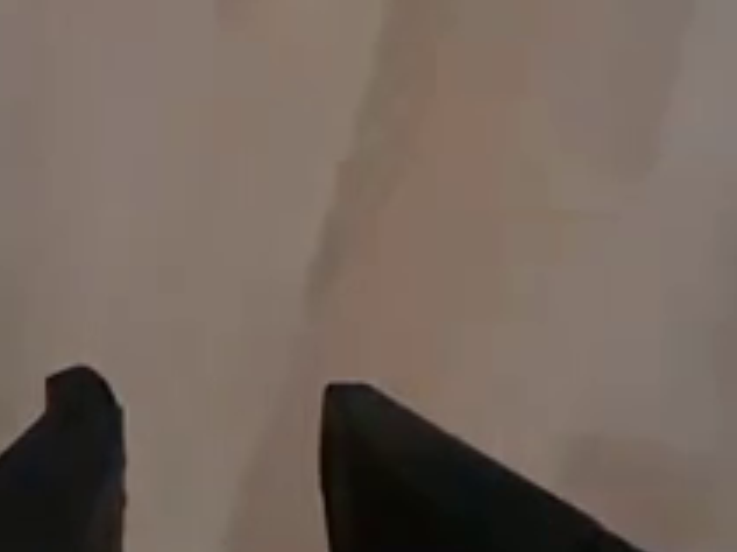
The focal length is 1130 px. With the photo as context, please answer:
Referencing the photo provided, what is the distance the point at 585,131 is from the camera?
30.3 cm

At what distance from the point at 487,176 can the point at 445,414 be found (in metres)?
0.059

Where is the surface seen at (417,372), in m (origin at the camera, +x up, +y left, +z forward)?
(-0.023, -0.010, 0.282)

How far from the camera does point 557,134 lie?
11.73 inches

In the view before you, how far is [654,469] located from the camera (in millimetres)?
332

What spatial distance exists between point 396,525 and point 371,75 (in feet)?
0.626

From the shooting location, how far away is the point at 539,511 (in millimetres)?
83

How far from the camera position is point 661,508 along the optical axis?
0.336m

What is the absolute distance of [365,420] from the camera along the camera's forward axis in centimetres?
9.8

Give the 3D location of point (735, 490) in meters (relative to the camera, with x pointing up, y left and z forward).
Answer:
(-0.060, -0.100, 0.352)

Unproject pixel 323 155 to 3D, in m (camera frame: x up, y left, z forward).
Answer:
(0.027, 0.011, 0.259)

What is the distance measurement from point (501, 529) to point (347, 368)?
192 millimetres

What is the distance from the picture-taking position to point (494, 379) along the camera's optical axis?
29.6cm

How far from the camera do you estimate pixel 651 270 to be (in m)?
0.323

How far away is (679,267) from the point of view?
12.93 inches
